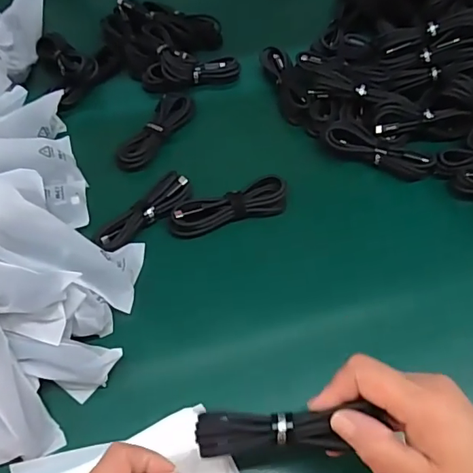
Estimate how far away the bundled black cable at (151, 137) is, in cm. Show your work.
Edges: (188, 96), (120, 168)
Real size: about 10.5 cm
Size in the image = sqrt((188 - 120)^2 + (168 - 96)^2) = 99 px
Focal length: about 480 px
Distance from the camera = focal length * real size / size in the image = 480 * 10.5 / 99 = 50.9 cm
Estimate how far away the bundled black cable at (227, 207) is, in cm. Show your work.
Edges: (169, 224), (285, 192)
Real size: about 11.5 cm
Size in the image = sqrt((285 - 169)^2 + (224 - 192)^2) = 120 px
Distance from the camera = focal length * real size / size in the image = 480 * 11.5 / 120 = 46.0 cm
